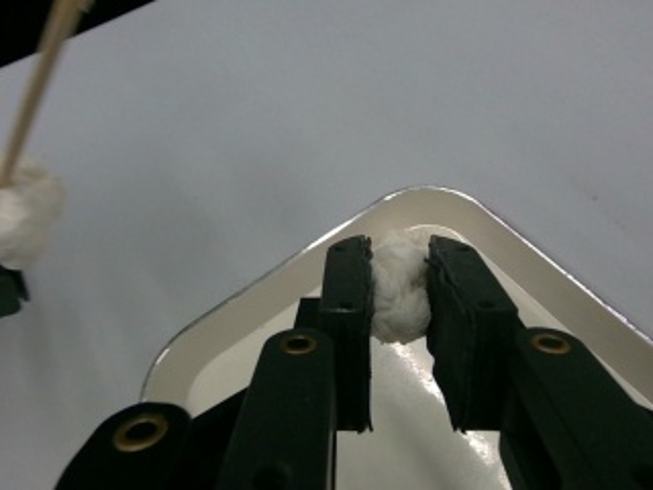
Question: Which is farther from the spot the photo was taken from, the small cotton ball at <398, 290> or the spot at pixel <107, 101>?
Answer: It would be the spot at pixel <107, 101>.

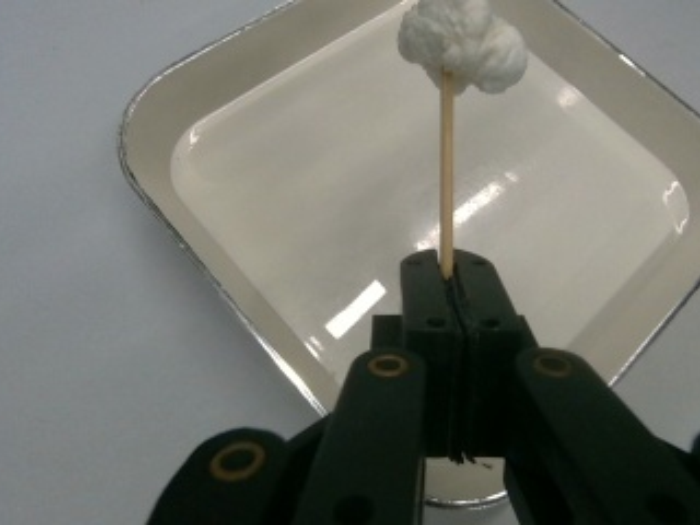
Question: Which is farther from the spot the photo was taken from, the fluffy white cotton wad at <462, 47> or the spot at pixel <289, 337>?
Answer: It would be the spot at pixel <289, 337>.

